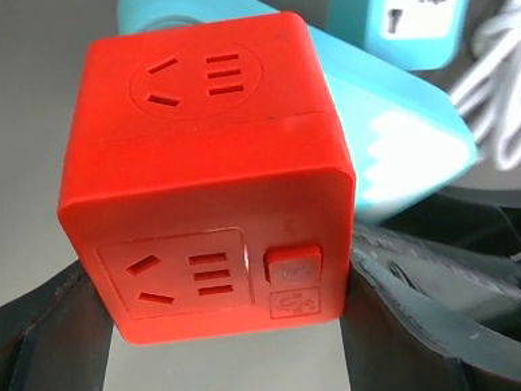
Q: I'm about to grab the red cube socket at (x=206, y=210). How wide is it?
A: 6 cm
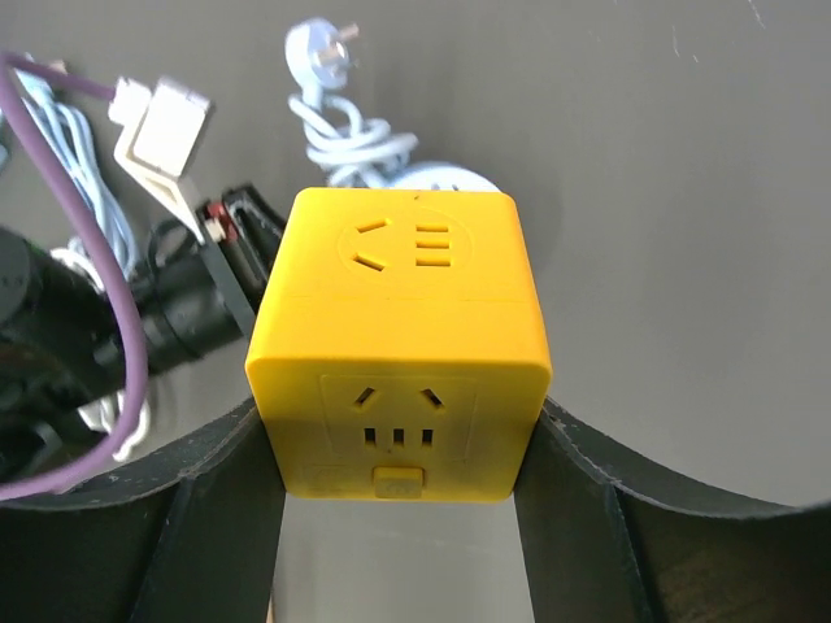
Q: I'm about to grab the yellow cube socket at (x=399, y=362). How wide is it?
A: 6 cm
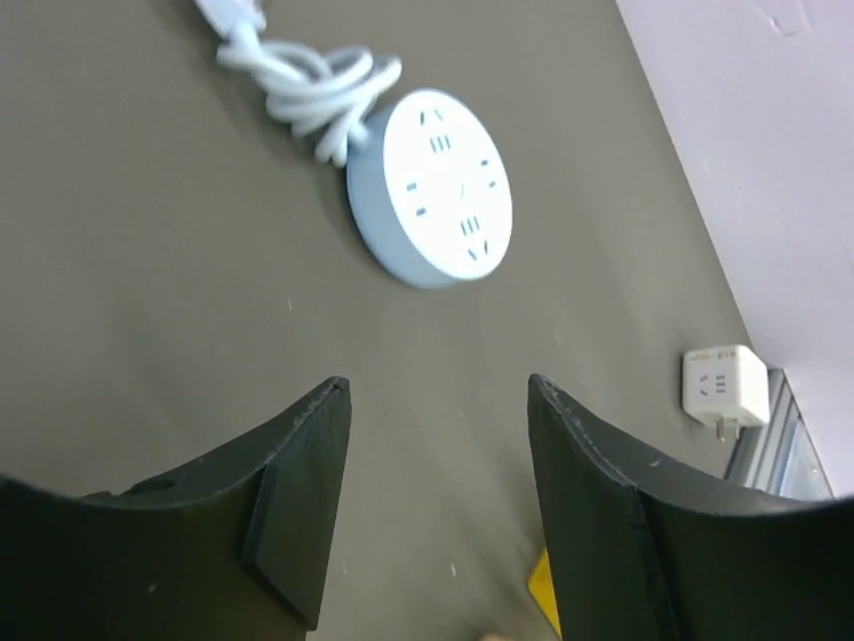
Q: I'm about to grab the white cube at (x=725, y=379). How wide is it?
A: 7 cm
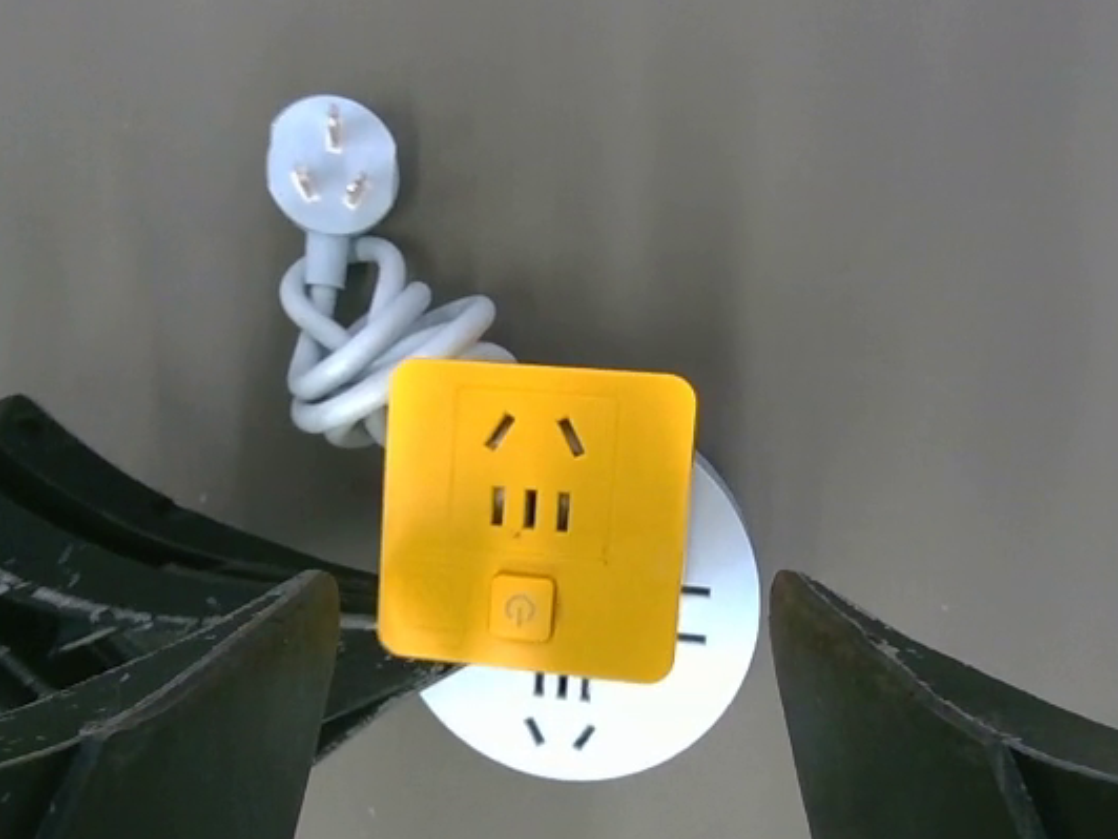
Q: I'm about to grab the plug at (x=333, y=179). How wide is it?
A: 3 cm
